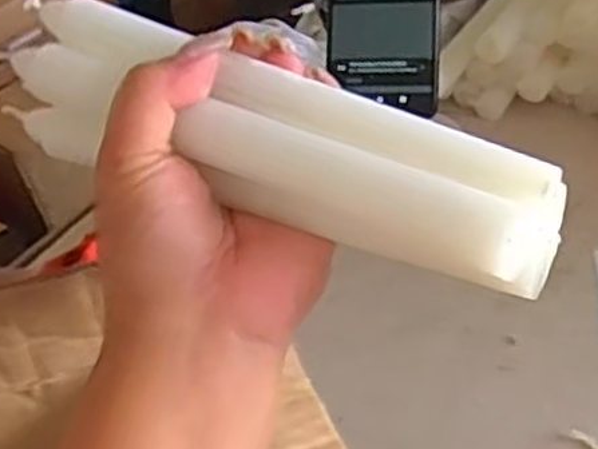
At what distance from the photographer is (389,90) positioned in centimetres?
59.1

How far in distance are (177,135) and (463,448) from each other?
0.244m

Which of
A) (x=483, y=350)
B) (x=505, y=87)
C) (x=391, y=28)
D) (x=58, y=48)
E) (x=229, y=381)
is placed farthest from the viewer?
(x=505, y=87)

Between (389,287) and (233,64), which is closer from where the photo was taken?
(233,64)

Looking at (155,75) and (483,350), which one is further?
(483,350)

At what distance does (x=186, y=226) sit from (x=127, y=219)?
0.018 metres

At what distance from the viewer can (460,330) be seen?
51.6 cm

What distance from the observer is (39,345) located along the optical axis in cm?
40.1

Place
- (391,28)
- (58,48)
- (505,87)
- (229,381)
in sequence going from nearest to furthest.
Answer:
(229,381)
(58,48)
(391,28)
(505,87)

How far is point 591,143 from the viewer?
0.641 meters

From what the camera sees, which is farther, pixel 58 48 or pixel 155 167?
pixel 58 48

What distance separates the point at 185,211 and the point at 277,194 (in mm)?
30

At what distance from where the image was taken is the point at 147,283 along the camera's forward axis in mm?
288

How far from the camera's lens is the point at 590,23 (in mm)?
606

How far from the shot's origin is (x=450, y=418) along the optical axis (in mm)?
477

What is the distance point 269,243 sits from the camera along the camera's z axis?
0.303 meters

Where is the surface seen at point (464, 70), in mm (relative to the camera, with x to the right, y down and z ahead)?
(126, -118, 679)

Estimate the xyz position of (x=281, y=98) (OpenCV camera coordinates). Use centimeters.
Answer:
(-0.6, -4.2, 30.3)

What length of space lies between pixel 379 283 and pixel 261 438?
10.23 inches

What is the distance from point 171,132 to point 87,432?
0.318 feet

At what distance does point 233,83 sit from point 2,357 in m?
0.166

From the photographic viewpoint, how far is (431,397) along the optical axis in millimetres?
490

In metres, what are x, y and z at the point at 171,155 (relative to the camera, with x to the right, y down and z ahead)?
(-0.041, -0.023, 0.300)
